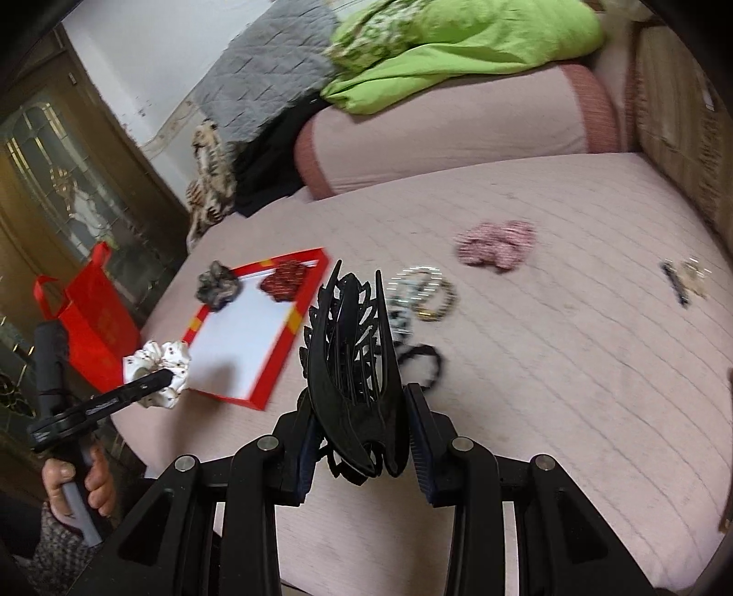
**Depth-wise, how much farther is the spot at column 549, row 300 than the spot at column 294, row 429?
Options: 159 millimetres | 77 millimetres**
159 millimetres

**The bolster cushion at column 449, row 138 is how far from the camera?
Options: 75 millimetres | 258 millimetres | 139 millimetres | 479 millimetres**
479 millimetres

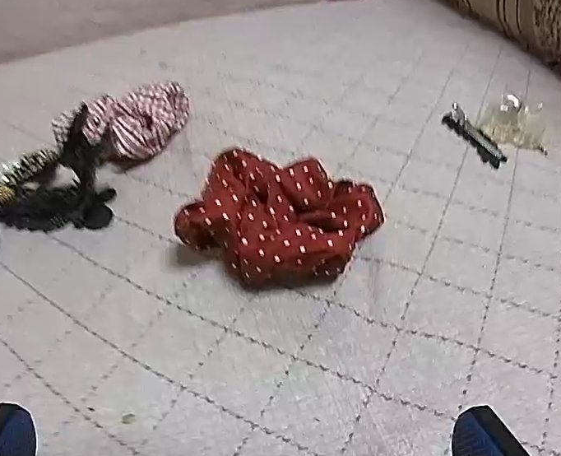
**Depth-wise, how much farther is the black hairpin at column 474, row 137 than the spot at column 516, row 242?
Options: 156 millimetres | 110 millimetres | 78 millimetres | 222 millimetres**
78 millimetres

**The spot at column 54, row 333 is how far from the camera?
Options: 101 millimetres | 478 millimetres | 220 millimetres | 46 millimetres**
220 millimetres

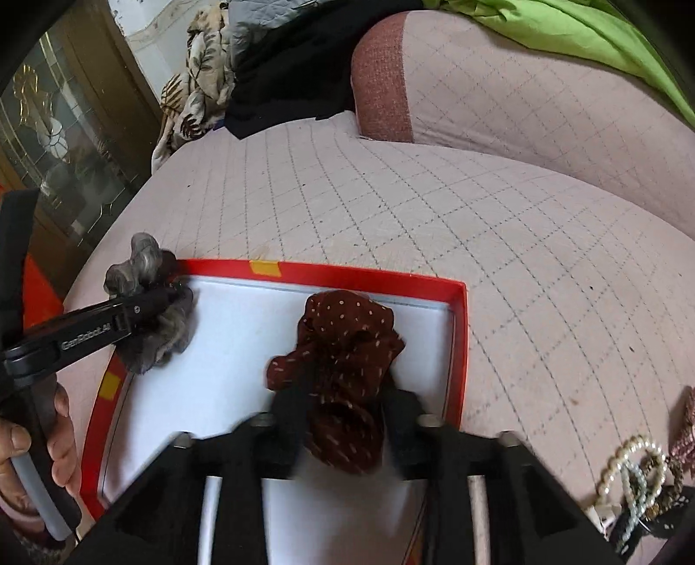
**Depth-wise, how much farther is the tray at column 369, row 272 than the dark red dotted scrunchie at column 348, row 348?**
30 millimetres.

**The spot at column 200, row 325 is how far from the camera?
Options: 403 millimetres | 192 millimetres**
192 millimetres

